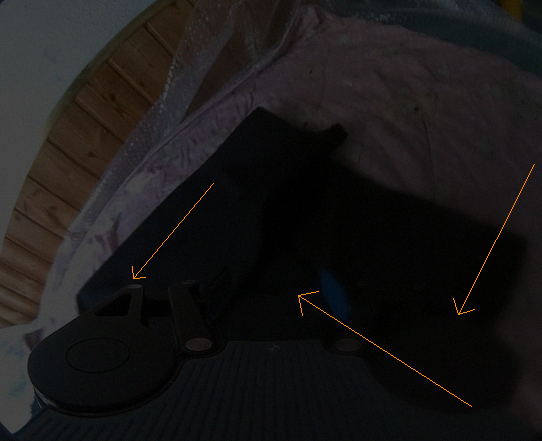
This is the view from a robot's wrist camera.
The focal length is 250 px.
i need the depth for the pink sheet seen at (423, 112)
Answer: 20.9 cm
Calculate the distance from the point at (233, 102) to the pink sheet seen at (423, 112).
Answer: 29.9 cm
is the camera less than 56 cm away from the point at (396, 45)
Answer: Yes
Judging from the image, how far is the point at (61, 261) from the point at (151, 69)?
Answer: 46.0 cm
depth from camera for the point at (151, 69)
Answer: 37.4 cm
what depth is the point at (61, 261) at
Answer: 42.4 cm
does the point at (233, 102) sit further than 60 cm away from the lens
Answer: No
